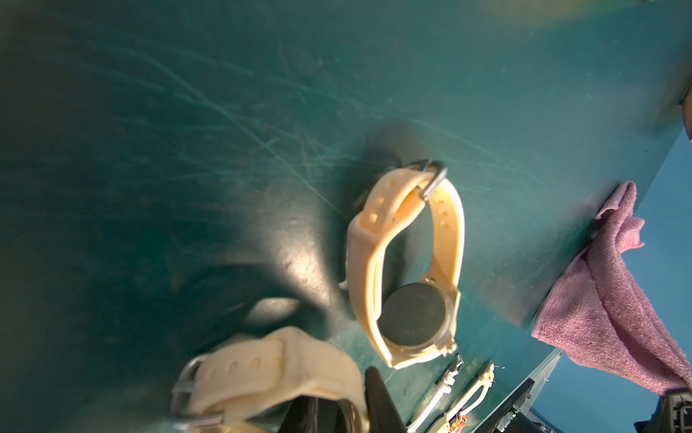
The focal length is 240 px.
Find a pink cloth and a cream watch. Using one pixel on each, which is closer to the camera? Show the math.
Pink cloth: at (597, 319), depth ≈ 24.9 cm
Cream watch: at (409, 187), depth ≈ 7.4 cm
Compare the depths: 7.4 < 24.9
Closer: cream watch
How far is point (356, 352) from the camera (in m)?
0.12
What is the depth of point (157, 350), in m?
0.07
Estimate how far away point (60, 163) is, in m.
0.05
